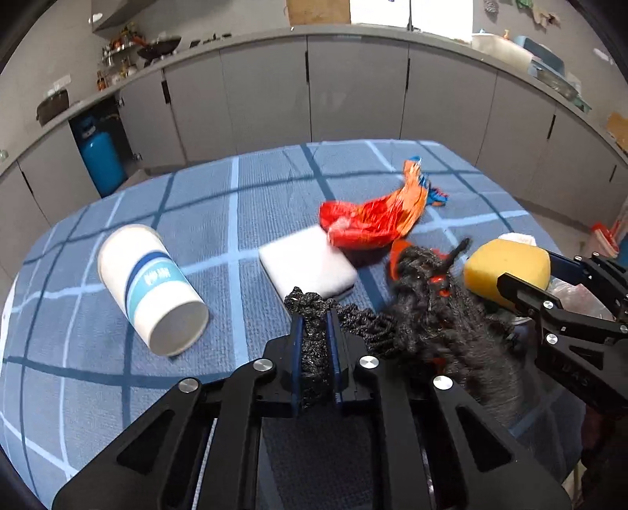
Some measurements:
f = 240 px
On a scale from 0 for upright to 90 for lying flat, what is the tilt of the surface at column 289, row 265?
Approx. 87°.
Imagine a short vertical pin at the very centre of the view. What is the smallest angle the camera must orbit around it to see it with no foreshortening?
Approx. 49°.
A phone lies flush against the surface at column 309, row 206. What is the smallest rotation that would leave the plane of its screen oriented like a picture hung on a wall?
Approx. 90°.
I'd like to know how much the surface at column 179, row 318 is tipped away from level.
Approx. 87°.
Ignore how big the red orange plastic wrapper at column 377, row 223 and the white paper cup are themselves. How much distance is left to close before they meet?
Approx. 3.8 in.
